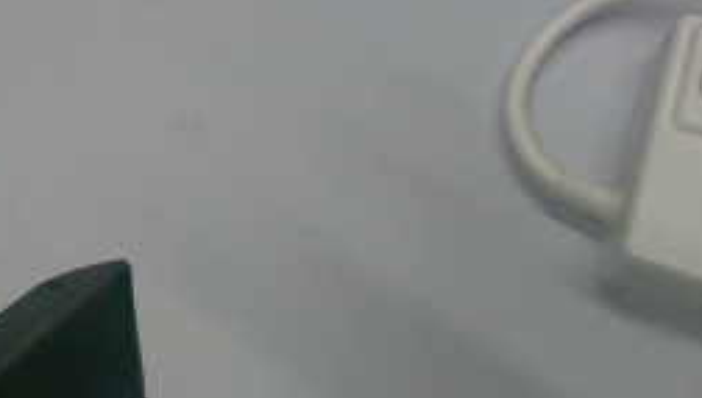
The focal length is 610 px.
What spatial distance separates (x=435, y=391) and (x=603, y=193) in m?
0.08

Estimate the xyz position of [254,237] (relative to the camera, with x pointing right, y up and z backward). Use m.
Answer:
(-0.031, -0.013, -0.199)

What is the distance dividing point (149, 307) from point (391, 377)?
8.0 centimetres

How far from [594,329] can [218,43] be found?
0.540 feet

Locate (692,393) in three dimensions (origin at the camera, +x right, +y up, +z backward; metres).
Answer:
(0.099, -0.057, -0.168)

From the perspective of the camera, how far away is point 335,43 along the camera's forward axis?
0.23 meters

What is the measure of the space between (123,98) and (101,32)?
3.2cm

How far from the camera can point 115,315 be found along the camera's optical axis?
8.5cm

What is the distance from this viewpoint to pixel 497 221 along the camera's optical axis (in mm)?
194

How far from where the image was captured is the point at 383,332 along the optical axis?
0.602 ft

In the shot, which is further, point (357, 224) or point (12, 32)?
point (12, 32)

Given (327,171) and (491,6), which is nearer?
(327,171)

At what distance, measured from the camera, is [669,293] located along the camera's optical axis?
16.8 centimetres

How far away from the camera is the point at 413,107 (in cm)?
21.3

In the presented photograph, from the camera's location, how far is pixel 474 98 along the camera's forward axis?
0.21 meters

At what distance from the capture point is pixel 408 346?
0.594 feet

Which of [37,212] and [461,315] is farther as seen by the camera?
[37,212]

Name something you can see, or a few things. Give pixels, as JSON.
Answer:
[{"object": "white cable", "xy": [530, 62]}]
